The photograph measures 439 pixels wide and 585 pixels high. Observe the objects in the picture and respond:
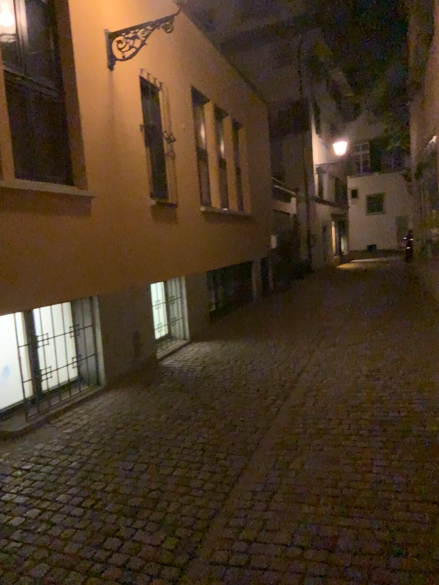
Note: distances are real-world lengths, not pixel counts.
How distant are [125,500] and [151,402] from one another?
182 centimetres

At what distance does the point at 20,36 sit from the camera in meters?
4.11

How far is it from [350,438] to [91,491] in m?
1.86

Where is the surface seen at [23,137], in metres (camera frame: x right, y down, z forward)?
(-1.66, -1.26, 4.14)

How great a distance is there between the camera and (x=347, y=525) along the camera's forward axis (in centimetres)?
256

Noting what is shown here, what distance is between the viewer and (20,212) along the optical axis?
414cm

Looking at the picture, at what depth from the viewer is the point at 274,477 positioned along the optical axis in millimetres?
3170

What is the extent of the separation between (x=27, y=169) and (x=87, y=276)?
1221 millimetres

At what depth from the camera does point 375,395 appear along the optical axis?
4426 millimetres

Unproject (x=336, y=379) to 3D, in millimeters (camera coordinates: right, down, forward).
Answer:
(1203, 954, 4996)

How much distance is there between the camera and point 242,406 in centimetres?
454

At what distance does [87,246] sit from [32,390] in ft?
4.87

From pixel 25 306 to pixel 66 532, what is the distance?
6.98ft

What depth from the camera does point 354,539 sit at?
2451 mm

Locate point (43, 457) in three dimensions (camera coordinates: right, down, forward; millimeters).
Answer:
(-1292, 1263, 3607)

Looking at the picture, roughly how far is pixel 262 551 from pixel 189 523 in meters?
0.46

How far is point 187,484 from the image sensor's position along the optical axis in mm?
3152

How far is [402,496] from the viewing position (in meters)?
2.78
